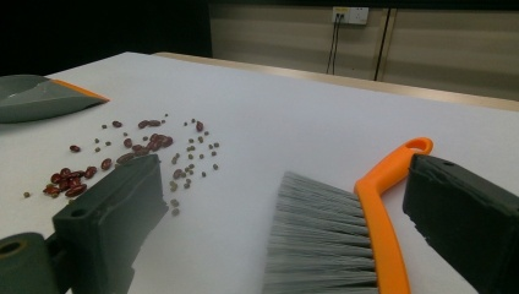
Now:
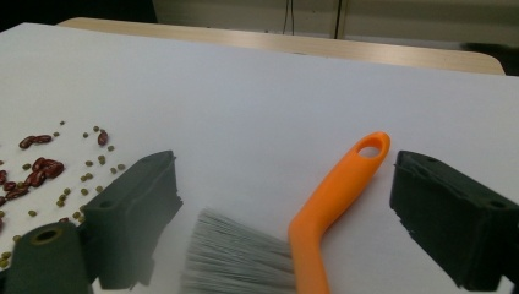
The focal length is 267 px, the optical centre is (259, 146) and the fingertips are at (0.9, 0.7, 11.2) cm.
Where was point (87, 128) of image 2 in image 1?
[186, 119]
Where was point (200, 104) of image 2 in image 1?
[272, 112]
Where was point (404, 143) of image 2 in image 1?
[444, 149]
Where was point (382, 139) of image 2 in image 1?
[426, 141]
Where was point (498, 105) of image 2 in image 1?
out of view
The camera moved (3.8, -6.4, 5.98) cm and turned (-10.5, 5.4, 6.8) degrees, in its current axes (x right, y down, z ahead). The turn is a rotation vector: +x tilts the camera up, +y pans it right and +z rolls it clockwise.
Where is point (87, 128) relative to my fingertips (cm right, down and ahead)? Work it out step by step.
Match in image 1: (186, 119)
Lens distortion: small
Without the rotation = (186, 119) rotated by (10.5, -5.4, -6.8) degrees = (149, 78)
Shift in x = 149 - 87 = 62 px
Pixels from centre = 149 - 259 = -110 px
Depth = (focal length * move right - pixels from centre * move ahead) / shift = (267 * 3.8 - (-110) * 5.98) / 62 = (1014.6 - (-657.8)) / 62 = 1672.4 / 62 = 27.0 cm
Right of the camera: about -17.6 cm
Down from the camera: about -1.9 cm
Offset = (right, down, depth) - fingertips = (-17.6, -1.9, 27.0) - (0.9, 0.7, 11.2) = (-18.5, -2.6, 15.8) cm
Would the fingertips close on that exact spot? no
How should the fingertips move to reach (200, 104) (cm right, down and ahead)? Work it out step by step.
Match in image 1: (272, 112)
Lens distortion: small
Without the rotation = (272, 112) rotated by (10.5, -5.4, -6.8) degrees = (240, 61)
Shift in y = 61 - 104 = -43 px
Pixels from centre = 61 - 146 = -85 px
Depth = (focal length * move down - pixels from centre * move ahead) / shift = (267 * (-6.4) - (-85) * 5.98) / (-43) = (-1708.8 - (-508.3)) / (-43) = -1200.5 / (-43) = 27.9 cm
Right of the camera = (x - centre x) * depth / focal length = (200 - 259) * 27.9 / 267 = -6.2 cm
Down from the camera = (y - centre y) * depth / focal length = (104 - 146) * 27.9 / 267 = -4.4 cm
Offset = (right, down, depth) - fingertips = (-6.2, -4.4, 27.9) - (0.9, 0.7, 11.2) = (-7.1, -5.1, 16.7) cm
Would the fingertips close on that exact spot? no
